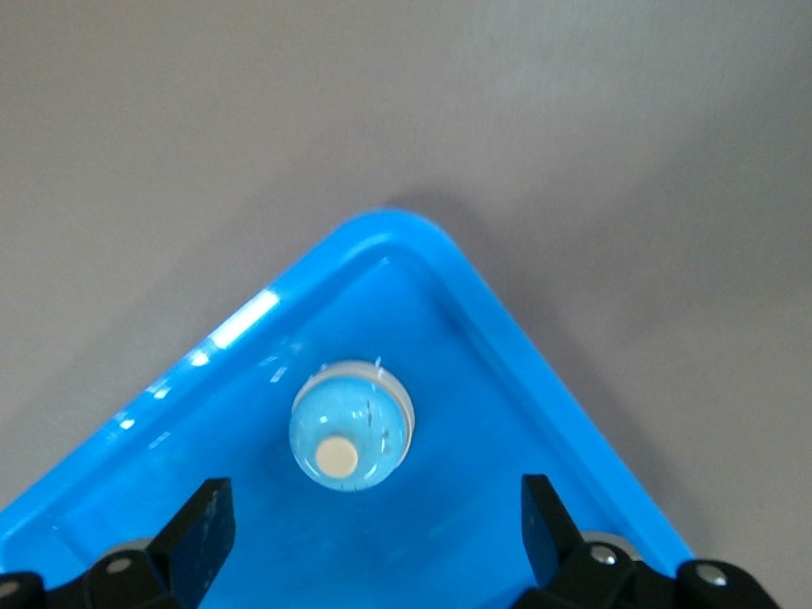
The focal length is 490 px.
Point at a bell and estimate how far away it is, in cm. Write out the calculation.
Location: (352, 432)
Edge pixels: (302, 470), (398, 381)
Size in the image = sqrt((398 - 302)**2 + (470 - 381)**2) = 131 px
Real size ~ 6.3 cm
Depth = focal length * real size / size in the image = 490 * 6.3 / 131 = 23.6 cm
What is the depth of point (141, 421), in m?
0.24
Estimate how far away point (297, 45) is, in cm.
23.1
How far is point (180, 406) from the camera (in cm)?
25.4
